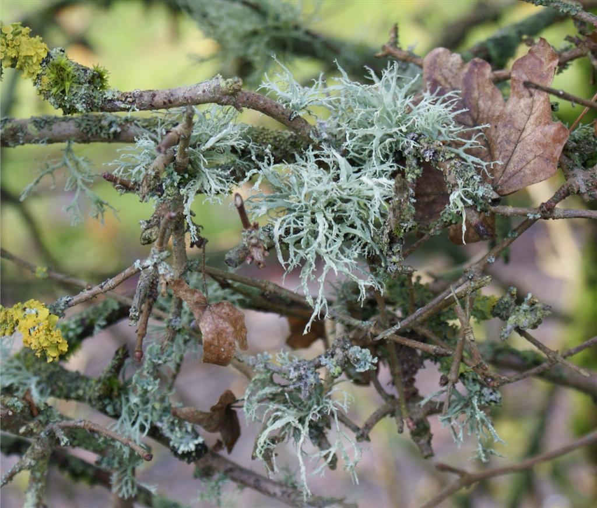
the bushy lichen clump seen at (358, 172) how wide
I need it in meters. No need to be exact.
about 0.07 meters
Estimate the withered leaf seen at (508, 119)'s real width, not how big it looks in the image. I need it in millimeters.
about 54 millimeters
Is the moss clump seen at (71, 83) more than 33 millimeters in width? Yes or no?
no
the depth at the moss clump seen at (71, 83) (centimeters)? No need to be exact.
about 29 centimeters
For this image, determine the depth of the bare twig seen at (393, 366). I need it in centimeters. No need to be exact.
about 34 centimeters
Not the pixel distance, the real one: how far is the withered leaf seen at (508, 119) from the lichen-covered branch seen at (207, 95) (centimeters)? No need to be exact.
about 10 centimeters
